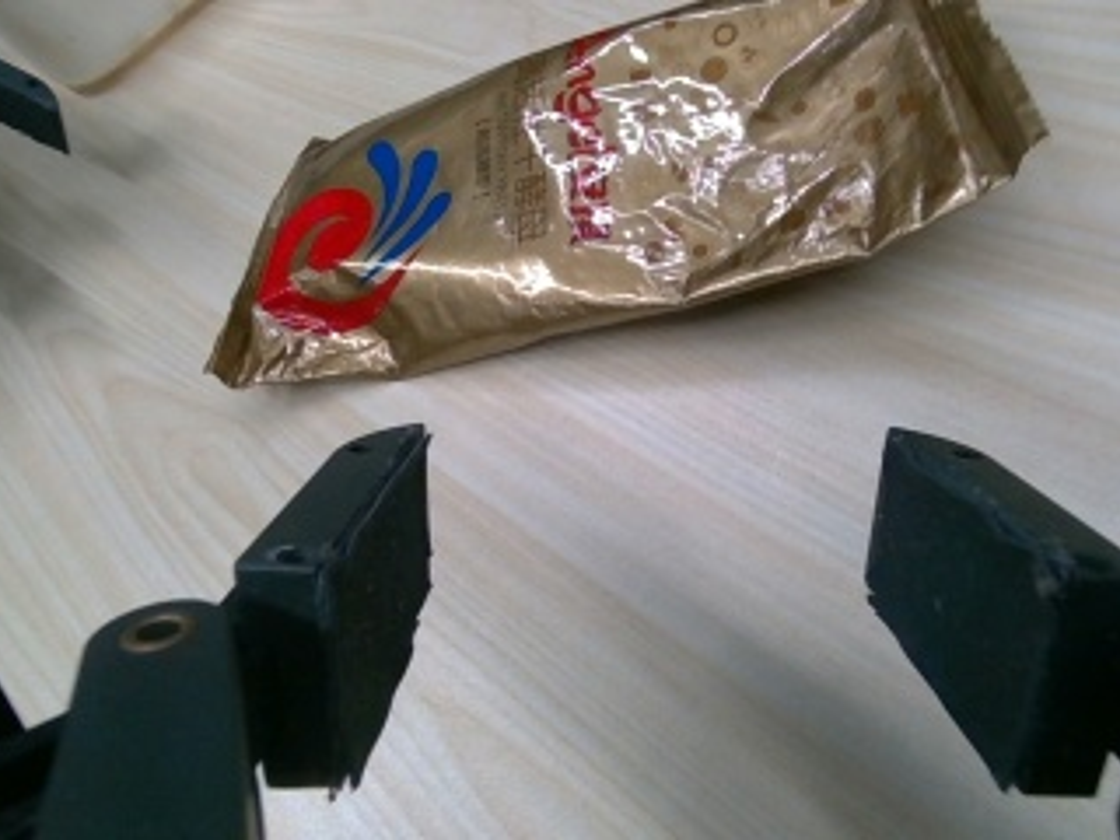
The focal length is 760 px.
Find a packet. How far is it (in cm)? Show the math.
Pixel: (698, 155)
Opposite edges: (245, 281), (1009, 66)
Apparent span = sqrt((1009 - 245)**2 + (281 - 66)**2) = 794 px
True span ~ 18.7 cm
Distance from the camera = focal length * true span / apparent span = 760 * 18.7 / 794 = 17.9 cm
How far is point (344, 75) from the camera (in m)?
0.28
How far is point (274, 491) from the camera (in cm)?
19.3
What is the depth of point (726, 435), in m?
0.16
